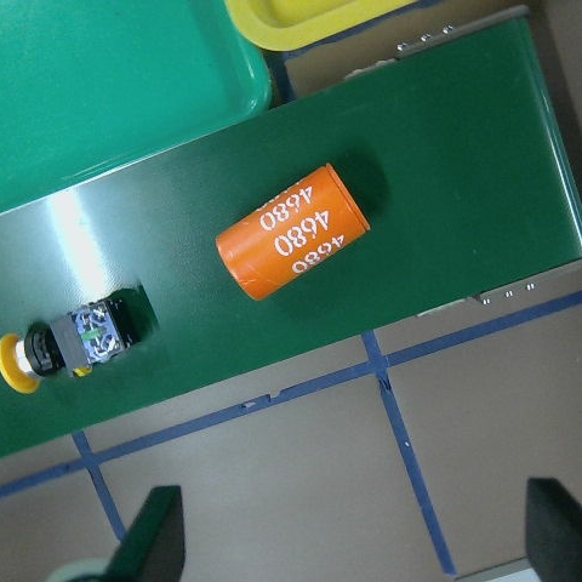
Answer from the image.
If this photo were rotated 90 degrees clockwise, would the smooth orange cylinder @ (313,218) be above or below the glossy dark-green conveyor belt @ (440,140)?

above

Which way should the camera pan to push the glossy dark-green conveyor belt @ (440,140) further from the centre of the view, left or right?

left

